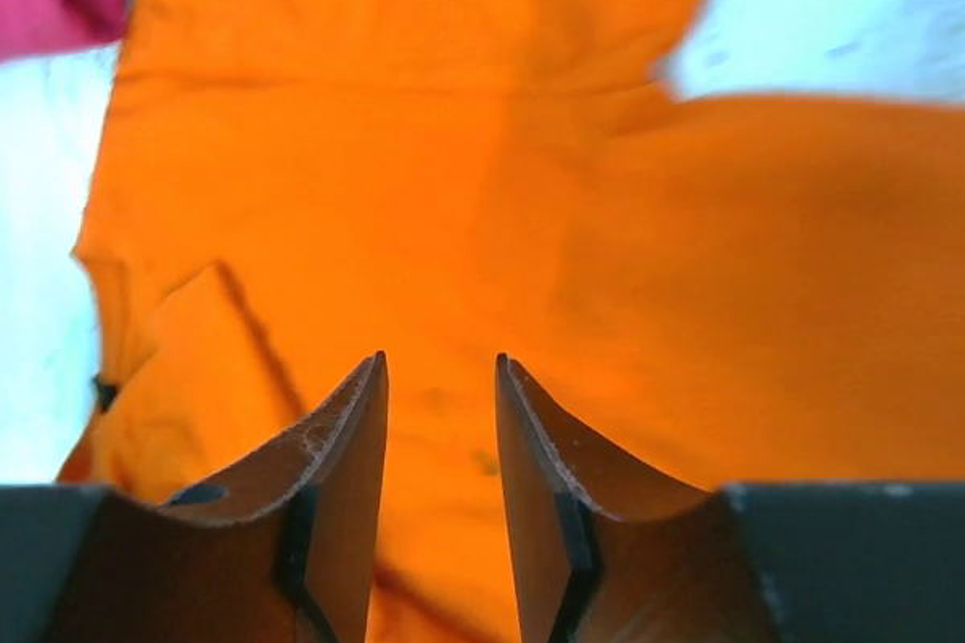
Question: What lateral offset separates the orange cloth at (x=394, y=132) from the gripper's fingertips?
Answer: 1.5 centimetres to the left

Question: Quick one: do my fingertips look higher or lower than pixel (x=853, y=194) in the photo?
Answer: lower

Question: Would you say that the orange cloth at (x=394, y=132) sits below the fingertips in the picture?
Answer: no

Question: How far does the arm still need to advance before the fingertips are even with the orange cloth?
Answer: 9.3 centimetres

